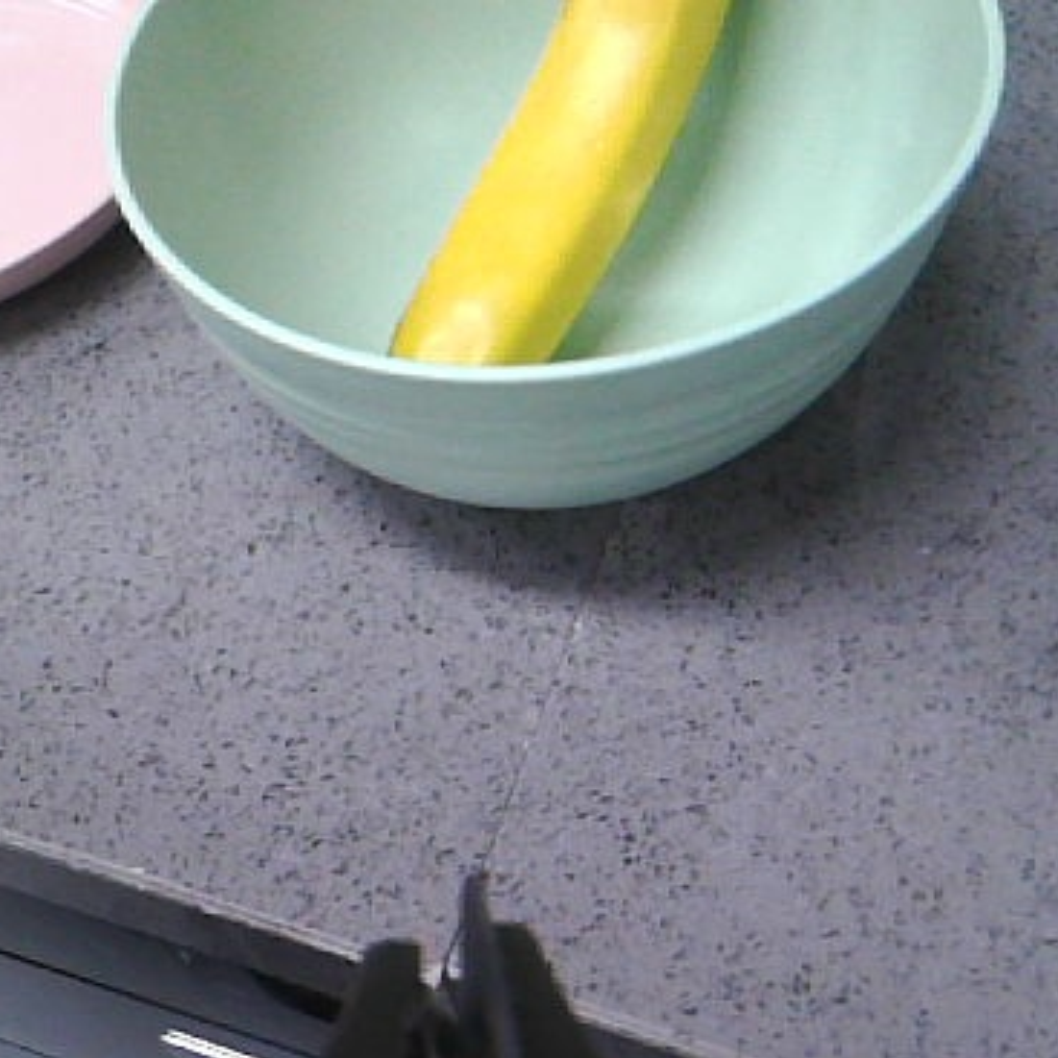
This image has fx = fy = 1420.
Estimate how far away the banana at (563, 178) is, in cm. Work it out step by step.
Actual size ≈ 3.9 cm
Edges: (498, 144), (638, 217)
Apparent size = √((638 − 498)² + (217 − 144)²) = 158 px
Depth = focal length × actual size / apparent size = 1420 × 3.9 / 158 = 35.1 cm
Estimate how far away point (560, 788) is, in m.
0.324
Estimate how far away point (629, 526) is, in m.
0.358
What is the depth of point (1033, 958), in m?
0.292
